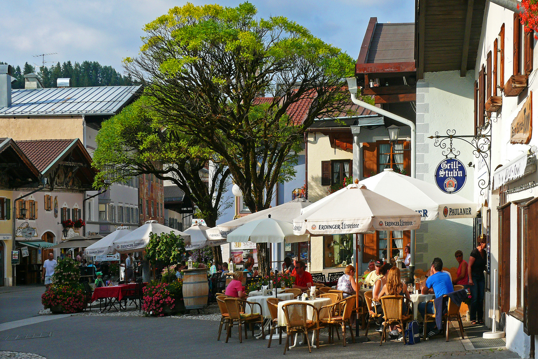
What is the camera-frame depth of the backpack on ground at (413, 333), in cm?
976.6
